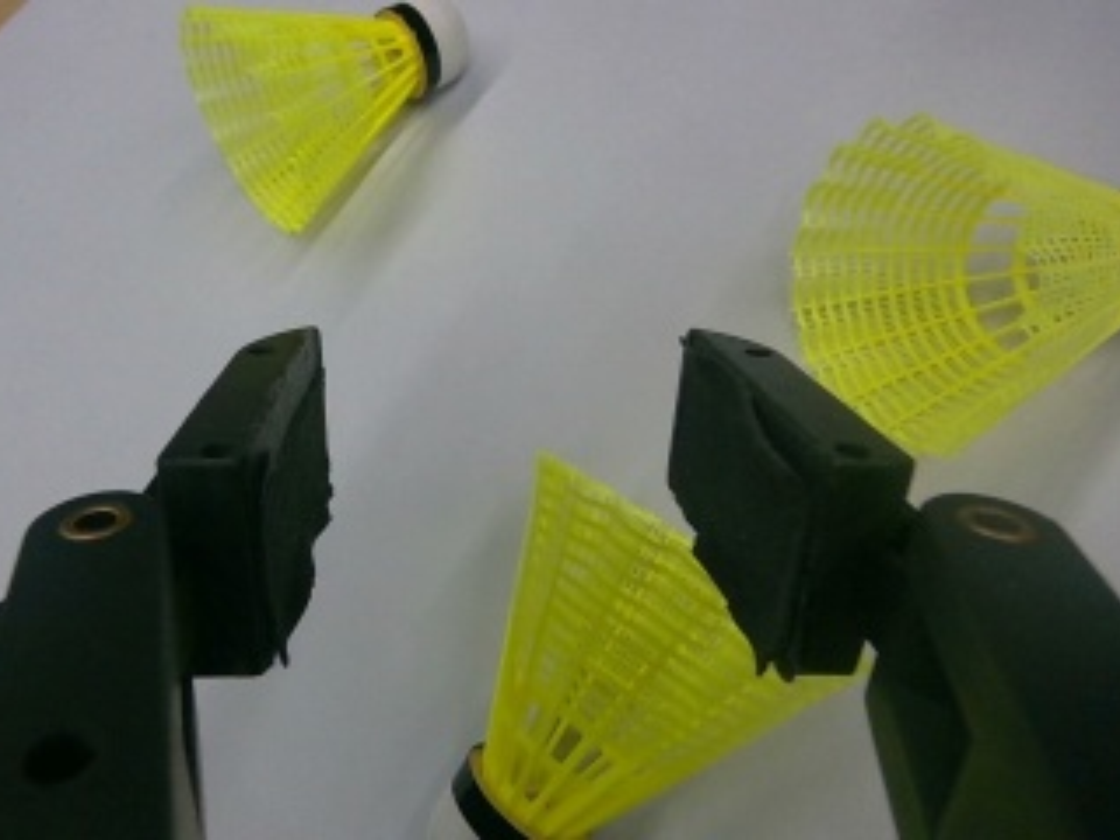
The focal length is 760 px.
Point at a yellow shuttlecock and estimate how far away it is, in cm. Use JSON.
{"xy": [978, 260], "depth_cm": 16.9}
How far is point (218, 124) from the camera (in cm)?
22.8
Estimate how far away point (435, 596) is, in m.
0.177
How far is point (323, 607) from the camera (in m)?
0.182
